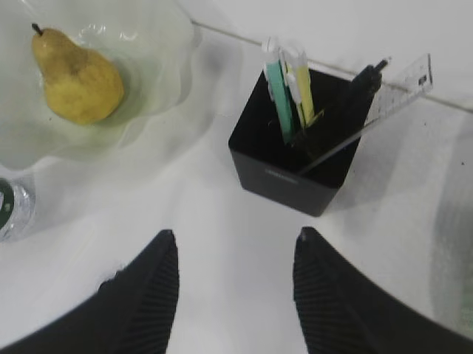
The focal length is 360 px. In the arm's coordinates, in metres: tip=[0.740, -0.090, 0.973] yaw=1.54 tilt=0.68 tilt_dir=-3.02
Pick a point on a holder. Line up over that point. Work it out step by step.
Holder: pixel (267, 164)
Where the gripper would land: (258, 245)
Offset right in the picture ≈ 0.011 m
Offset up in the picture ≈ 0.046 m
Picture right, in the arm's axes = (cos(yaw), sin(yaw)) = (cos(1.54), sin(1.54)) = (0.031, 1.000)
Picture up, in the arm's axes = (-sin(yaw), cos(yaw)) = (-1.000, 0.031)
Move = offset right · picture right + offset up · picture up = 0.011 · (0.031, 1.000) + 0.046 · (-1.000, 0.031) = (-0.046, 0.012) m
Target = tip + move = (0.740, -0.090) + (-0.046, 0.012) = (0.694, -0.078) m
Length of the move = √((-0.046)² + 0.012²) = 0.048 m
Already lined up (within 0.02 m)? 0.048 ≥ 0.02, so no
